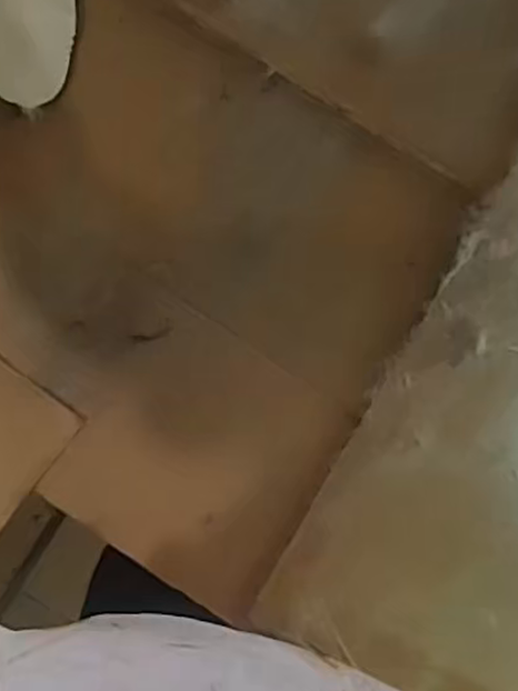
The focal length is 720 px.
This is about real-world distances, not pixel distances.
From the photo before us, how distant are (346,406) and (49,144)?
1.000 feet

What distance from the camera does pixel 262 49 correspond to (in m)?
0.555

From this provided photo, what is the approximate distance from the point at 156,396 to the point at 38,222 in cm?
16.2

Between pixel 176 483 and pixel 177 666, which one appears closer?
pixel 177 666

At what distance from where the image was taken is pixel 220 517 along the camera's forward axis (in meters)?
0.556

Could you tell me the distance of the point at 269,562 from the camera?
0.554 meters

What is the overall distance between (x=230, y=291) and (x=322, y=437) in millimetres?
131

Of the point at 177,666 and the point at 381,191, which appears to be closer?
the point at 177,666

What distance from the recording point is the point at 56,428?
538mm

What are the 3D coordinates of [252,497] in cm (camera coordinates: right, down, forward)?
(-0.6, 11.5, 55.6)

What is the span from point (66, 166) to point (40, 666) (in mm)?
389

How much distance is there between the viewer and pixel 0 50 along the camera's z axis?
0.527m

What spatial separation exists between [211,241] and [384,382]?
0.170 metres

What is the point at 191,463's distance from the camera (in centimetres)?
55.9

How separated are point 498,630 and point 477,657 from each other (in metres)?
0.025

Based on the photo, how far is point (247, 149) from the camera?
55.4 centimetres

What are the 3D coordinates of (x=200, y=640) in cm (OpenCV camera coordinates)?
(-2.9, 14.1, 34.9)

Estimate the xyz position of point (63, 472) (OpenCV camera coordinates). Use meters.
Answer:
(-0.152, 0.098, 0.549)

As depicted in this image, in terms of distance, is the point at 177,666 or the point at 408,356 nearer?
the point at 177,666

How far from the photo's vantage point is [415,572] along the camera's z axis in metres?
0.558

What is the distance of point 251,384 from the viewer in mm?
559
